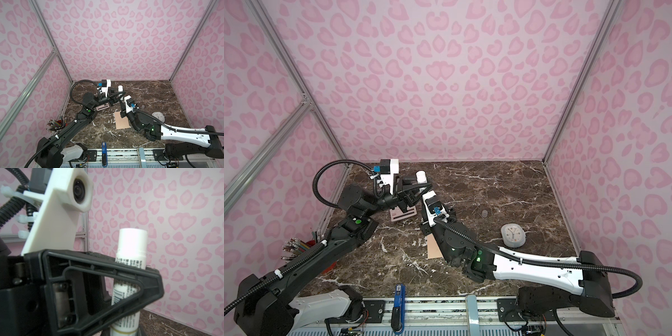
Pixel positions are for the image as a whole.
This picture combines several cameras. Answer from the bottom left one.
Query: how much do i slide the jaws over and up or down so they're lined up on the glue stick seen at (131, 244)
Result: Right: 0.8 cm, up: 6.2 cm.
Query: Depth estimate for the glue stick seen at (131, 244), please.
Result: 8.1 cm.
